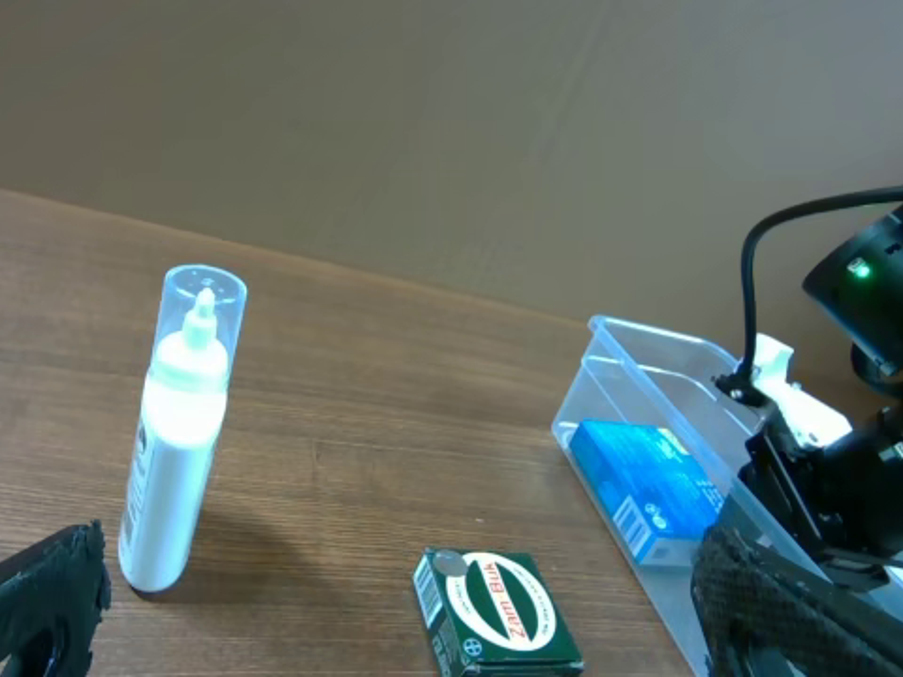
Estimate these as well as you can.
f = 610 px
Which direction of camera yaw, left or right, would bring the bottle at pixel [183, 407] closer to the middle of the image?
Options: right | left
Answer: left
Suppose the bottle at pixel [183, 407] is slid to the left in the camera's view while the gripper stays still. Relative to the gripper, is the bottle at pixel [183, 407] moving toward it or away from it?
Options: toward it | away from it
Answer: away from it
